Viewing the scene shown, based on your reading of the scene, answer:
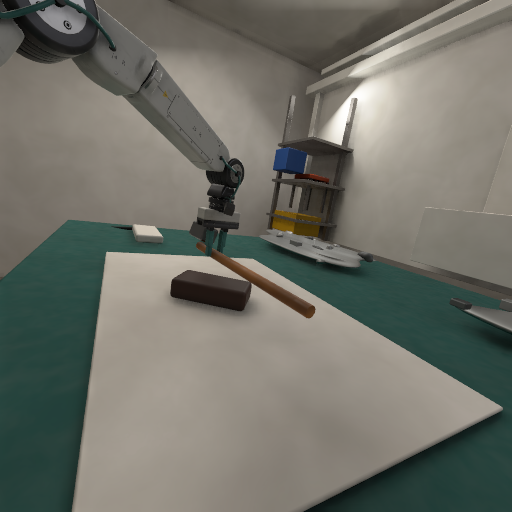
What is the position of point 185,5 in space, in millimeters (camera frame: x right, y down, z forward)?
(-696, -2474, 2646)

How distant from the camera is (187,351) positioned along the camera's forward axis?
527 millimetres

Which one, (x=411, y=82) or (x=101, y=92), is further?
(x=101, y=92)

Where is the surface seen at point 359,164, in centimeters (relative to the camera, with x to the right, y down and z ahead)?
(105.6, -93.3, 273.2)

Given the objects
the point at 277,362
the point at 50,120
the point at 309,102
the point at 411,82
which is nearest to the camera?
the point at 277,362

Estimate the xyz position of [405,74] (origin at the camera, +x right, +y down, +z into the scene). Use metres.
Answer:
(1.303, -1.582, 2.336)

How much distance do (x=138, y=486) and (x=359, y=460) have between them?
0.27m

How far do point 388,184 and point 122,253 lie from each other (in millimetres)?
2282

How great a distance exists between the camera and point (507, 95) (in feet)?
5.62

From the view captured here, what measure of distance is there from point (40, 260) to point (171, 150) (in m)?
2.36

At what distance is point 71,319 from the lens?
59.5 cm

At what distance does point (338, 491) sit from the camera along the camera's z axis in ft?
1.02

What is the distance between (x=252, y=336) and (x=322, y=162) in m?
3.02

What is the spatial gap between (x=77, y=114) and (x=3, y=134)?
2.022 feet

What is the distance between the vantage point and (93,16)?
1.185 ft

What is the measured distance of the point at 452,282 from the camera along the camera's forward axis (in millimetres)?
2455

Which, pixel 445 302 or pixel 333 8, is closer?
pixel 445 302

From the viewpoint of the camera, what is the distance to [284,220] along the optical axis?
118.17 inches

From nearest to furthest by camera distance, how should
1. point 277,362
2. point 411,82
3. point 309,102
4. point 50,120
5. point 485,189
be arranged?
point 277,362, point 485,189, point 411,82, point 50,120, point 309,102

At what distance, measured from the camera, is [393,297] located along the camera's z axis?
1195 mm

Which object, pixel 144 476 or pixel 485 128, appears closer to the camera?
pixel 144 476

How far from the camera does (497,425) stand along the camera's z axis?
1.575 feet

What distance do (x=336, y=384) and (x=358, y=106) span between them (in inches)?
119.61
